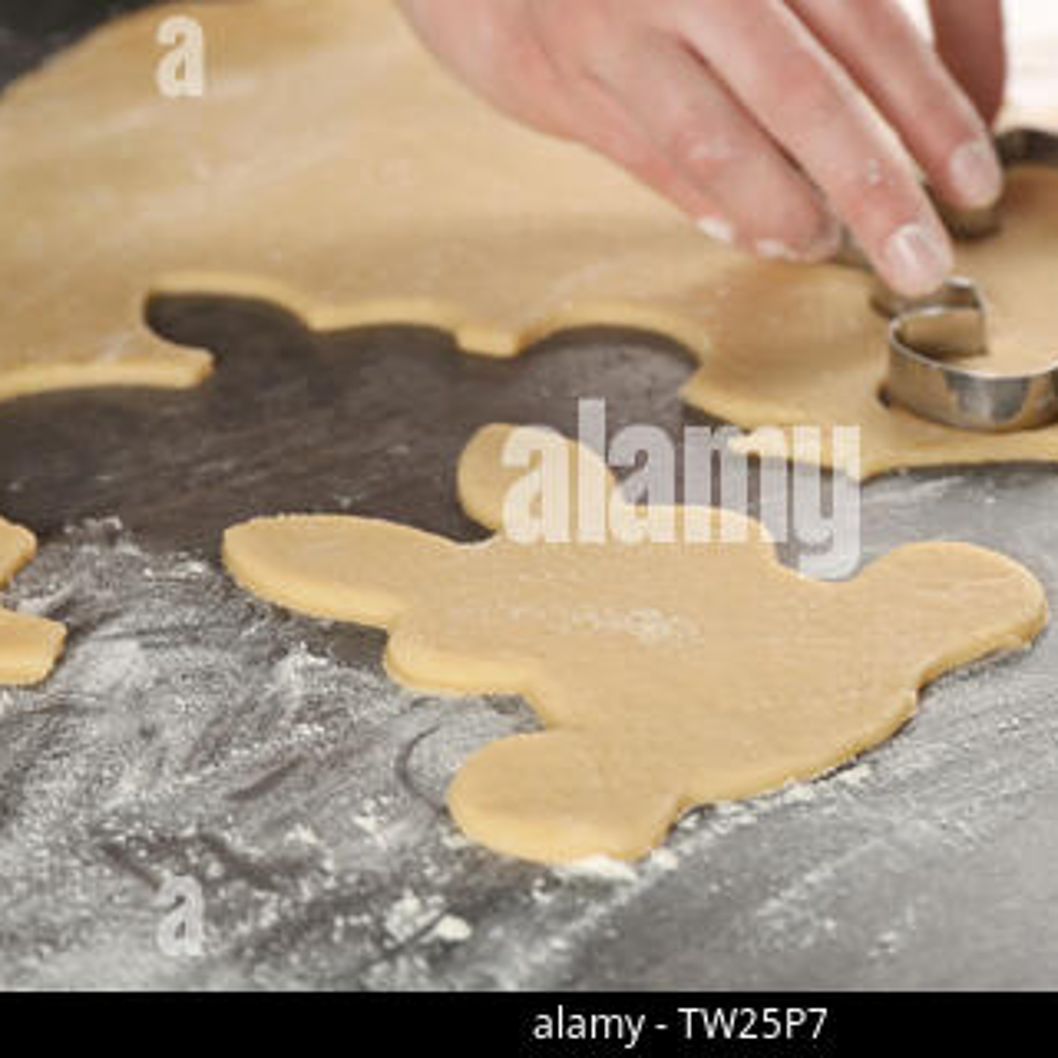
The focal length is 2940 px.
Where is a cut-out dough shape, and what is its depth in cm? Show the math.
Pixel: (636, 652)
Edge pixels: (233, 573), (1026, 639)
Span in pixels = sqrt((1026 - 233)^2 + (639 - 573)^2) = 796 px
Actual span: about 11.9 cm
Distance from the camera = focal length * actual span / span in pixels = 2940 * 11.9 / 796 = 44.0 cm
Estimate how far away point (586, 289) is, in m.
0.546
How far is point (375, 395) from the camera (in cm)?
51.9
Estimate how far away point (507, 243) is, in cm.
56.6
